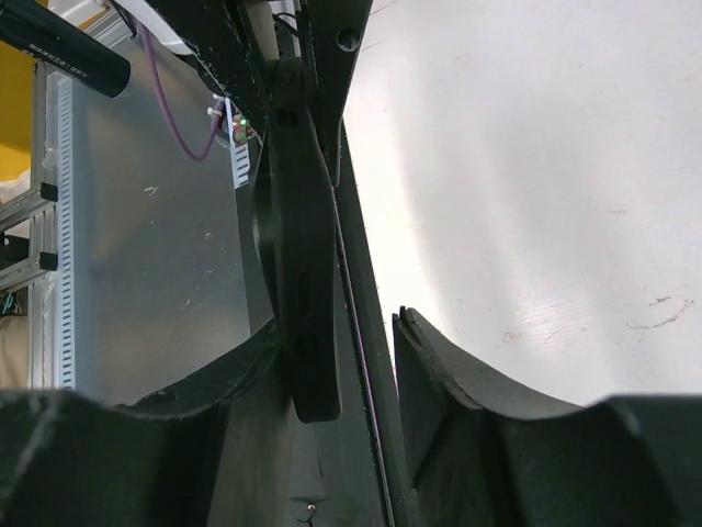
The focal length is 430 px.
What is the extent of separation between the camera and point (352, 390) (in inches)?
17.02

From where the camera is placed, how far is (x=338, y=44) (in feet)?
0.455

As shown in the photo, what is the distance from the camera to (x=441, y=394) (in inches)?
3.07

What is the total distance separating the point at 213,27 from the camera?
12.8 centimetres

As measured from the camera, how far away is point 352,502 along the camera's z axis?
16.16 inches

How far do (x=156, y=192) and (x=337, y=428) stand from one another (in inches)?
16.45

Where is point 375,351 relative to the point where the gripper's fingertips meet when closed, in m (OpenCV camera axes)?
(0.024, 0.068, 0.279)

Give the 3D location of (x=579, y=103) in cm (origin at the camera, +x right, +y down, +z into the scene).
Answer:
(20.5, -14.7, 38.1)

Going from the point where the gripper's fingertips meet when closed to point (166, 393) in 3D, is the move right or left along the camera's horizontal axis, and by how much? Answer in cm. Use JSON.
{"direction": "left", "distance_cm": 3.2}

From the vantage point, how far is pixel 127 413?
0.136ft

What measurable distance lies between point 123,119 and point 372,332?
1.774 ft

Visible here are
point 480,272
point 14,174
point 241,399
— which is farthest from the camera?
point 14,174

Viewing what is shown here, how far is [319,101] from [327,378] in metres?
0.101

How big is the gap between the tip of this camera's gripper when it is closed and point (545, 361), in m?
0.274

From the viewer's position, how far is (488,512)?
0.201 ft

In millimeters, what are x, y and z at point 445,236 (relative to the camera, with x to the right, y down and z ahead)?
(90, -29, 414)

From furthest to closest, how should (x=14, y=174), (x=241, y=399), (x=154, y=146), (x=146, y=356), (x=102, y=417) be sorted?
(x=14, y=174)
(x=154, y=146)
(x=146, y=356)
(x=241, y=399)
(x=102, y=417)

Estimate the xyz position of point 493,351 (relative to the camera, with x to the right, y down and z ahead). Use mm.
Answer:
(125, 76, 379)

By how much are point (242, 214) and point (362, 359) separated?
23.5 cm

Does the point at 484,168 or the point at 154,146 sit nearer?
the point at 484,168

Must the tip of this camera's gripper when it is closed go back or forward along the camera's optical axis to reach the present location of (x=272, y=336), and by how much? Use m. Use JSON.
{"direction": "back", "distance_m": 0.038}

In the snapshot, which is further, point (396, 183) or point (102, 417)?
point (396, 183)

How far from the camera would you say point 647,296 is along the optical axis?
33.6 centimetres

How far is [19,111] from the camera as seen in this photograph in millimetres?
1893

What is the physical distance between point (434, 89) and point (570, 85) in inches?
5.08

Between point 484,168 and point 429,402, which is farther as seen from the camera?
point 484,168

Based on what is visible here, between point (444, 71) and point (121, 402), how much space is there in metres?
0.578
